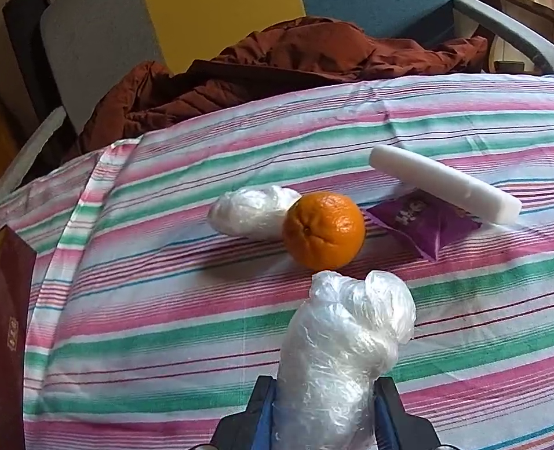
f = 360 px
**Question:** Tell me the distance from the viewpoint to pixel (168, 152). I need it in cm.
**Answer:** 39 centimeters

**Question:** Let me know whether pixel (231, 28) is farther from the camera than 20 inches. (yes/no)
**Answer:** Yes

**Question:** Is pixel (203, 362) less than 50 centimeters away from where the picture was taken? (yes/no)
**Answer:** Yes

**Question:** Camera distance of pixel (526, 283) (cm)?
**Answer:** 18 centimeters

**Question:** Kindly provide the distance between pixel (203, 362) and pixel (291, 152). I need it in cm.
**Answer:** 20 centimeters

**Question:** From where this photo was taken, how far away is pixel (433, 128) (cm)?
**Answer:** 30 centimeters

